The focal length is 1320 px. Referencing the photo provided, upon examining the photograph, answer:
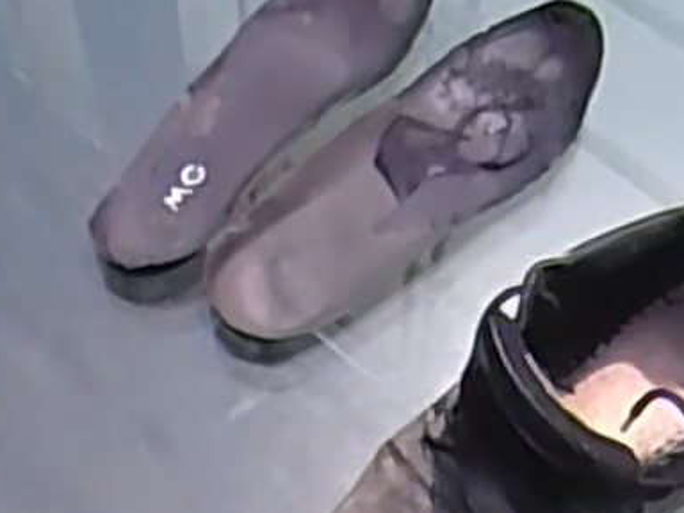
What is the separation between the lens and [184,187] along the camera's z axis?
685mm

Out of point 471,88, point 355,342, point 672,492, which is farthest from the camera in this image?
point 471,88

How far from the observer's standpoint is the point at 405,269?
26.19 inches

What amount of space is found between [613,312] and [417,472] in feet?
0.463

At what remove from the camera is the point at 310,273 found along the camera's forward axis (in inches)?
26.19

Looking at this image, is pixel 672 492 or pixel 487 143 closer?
pixel 672 492

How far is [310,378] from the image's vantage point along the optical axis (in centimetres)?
65.1

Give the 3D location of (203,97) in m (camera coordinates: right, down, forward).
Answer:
(-0.074, -0.085, 0.714)

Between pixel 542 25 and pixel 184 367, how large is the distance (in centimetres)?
27.3

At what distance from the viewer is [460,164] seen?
0.693 m

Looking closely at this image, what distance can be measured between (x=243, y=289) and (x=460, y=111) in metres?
0.160

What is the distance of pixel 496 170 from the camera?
69.0 centimetres

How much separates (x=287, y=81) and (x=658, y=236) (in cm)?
24.4

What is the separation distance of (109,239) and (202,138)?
76 millimetres

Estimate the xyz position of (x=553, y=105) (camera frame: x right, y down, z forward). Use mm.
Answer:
(113, -81, 714)

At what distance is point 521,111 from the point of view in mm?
715

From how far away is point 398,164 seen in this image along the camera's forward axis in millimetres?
681

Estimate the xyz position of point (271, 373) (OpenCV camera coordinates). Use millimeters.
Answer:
(-35, 58, 653)

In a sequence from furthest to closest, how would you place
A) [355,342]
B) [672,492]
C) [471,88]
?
1. [471,88]
2. [355,342]
3. [672,492]

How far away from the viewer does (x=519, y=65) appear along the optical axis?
0.733 metres

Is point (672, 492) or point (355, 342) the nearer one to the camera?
point (672, 492)

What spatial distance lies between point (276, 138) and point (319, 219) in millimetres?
56

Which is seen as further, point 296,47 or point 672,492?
point 296,47
